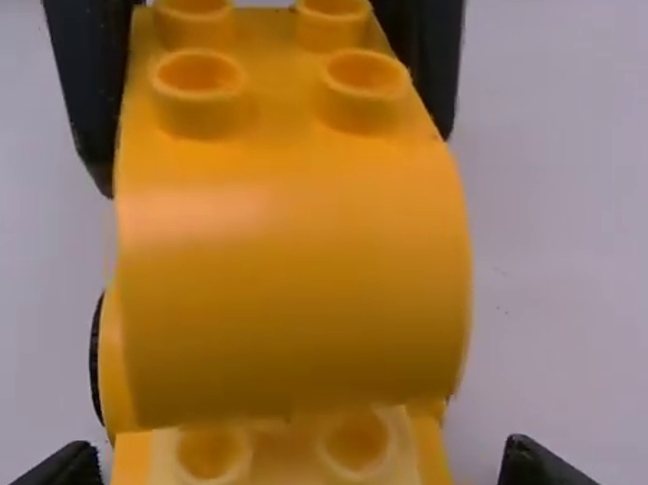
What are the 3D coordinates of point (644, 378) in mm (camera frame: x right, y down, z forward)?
(68, 29, 122)

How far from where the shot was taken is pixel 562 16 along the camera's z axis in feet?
0.798

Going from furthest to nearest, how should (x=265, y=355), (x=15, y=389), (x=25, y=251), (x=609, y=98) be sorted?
(x=609, y=98) → (x=25, y=251) → (x=15, y=389) → (x=265, y=355)

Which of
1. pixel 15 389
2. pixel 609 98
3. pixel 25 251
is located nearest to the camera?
pixel 15 389

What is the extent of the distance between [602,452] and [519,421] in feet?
0.053

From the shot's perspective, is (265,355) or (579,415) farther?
(579,415)

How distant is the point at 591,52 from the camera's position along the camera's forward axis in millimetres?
222

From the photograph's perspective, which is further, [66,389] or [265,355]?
[66,389]

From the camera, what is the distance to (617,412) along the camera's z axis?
116 millimetres

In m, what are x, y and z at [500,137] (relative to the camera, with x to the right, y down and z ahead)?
(0.055, -0.033, 0.181)

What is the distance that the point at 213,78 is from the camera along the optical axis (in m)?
0.059

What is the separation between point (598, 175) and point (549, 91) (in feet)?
0.150

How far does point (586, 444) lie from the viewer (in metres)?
0.111

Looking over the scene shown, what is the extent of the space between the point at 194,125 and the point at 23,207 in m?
0.118

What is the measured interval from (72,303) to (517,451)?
0.324ft

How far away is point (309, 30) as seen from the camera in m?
0.067

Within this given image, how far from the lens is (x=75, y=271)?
0.134 m

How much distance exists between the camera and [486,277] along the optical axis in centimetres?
13.9

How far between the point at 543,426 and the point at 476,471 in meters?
0.018

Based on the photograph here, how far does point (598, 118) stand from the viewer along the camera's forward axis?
191mm

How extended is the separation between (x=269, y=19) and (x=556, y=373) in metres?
0.094

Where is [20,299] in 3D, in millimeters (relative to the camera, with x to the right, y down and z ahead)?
(-71, 13, 127)

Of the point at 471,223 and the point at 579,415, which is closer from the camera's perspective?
the point at 579,415
